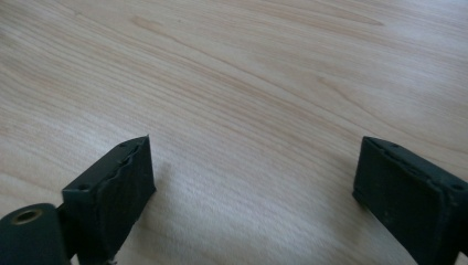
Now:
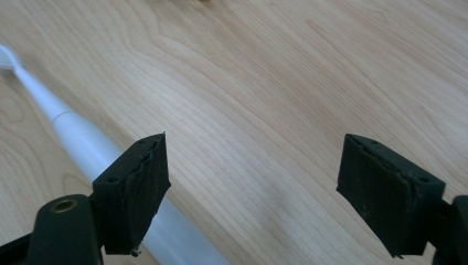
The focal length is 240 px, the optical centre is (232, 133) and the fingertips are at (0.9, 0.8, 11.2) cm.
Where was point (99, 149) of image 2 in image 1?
out of view
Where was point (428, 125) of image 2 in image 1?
[338, 100]
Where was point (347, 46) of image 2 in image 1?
[193, 34]
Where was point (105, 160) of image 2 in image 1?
out of view
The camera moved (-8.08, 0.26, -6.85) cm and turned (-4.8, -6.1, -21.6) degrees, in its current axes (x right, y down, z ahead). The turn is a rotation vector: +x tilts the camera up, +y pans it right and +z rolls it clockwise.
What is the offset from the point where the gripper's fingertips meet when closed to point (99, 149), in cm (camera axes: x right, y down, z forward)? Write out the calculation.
In image 1: out of view, so can't triangulate
Depth by eye: about 14.3 cm
Right of the camera = (x - centre x) * depth / focal length = (99 - 232) * 14.3 / 240 = -7.9 cm
Down from the camera = (y - centre y) * depth / focal length = (149 - 133) * 14.3 / 240 = 1.0 cm
From the fingertips = (right, down, depth) - fingertips = (-7.9, 1.0, 14.3) - (0.9, 0.8, 11.2) = (-8.8, 0.2, 3.1) cm
Is that point where the fingertips would close? no
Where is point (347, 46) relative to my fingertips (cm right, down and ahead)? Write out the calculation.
In image 1: (193, 34)
Lens distortion: small
Corrected for the turn = (193, 34) rotated by (4.8, 6.1, 21.6) degrees = (262, 7)
Parallax in x = 262 - 347 = -85 px
Pixels from centre = 262 - 232 = 30 px
Depth = (focal length * move right - pixels from centre * move ahead) / parallax = (240 * (-8.08) - 30 * (-6.85)) / (-85) = (-1939.2 - (-205.5)) / (-85) = -1733.7 / (-85) = 20.4 cm
Right of the camera = (x - centre x) * depth / focal length = (347 - 232) * 20.4 / 240 = 9.8 cm
Down from the camera = (y - centre y) * depth / focal length = (46 - 133) * 20.4 / 240 = -7.4 cm
From the fingertips = (right, down, depth) - fingertips = (9.8, -7.4, 20.4) - (0.9, 0.8, 11.2) = (8.9, -8.2, 9.2) cm
Is that point where the fingertips would close? no
